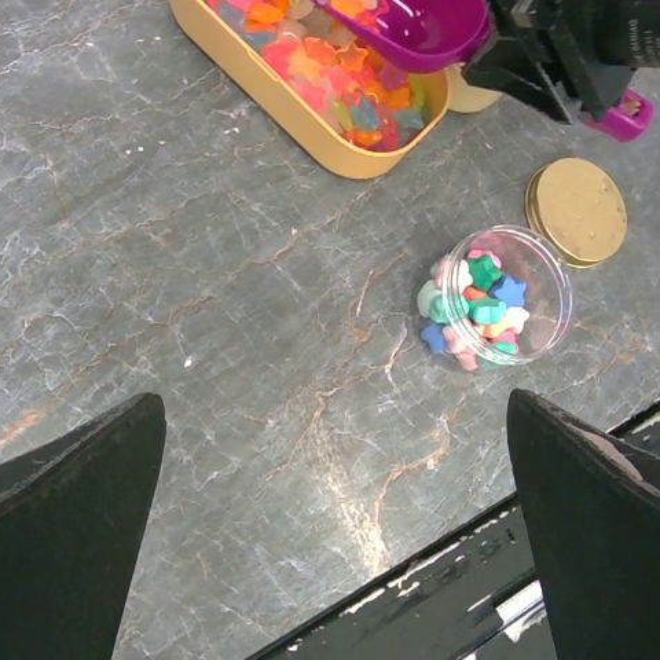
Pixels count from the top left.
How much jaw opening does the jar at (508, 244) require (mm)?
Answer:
83
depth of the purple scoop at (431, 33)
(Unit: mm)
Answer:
352
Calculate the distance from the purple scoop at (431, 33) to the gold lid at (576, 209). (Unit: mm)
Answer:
173
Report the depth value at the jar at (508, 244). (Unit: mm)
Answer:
372
